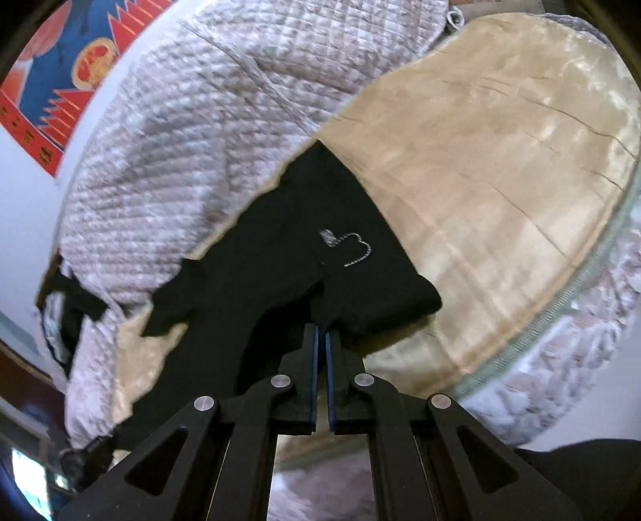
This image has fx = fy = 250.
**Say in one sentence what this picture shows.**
A dark gripper is reaching toward a black piece of clothing spread over gold and pale quilted fabric.

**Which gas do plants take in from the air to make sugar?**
Carbon dioxide

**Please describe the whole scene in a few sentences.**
A black garment with a silvery heart design lies across a shiny gold cloth and pale, textured quilted bedding. A dark two-jawed gripper reaches in from the bottom of the view. A colourful red and blue picture shows in the upper left corner against a white surface.

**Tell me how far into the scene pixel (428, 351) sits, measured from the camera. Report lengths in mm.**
130

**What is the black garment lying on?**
Shiny gold and pale quilted fabric

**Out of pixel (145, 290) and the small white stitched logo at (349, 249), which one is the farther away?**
pixel (145, 290)

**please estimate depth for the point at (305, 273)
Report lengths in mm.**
215

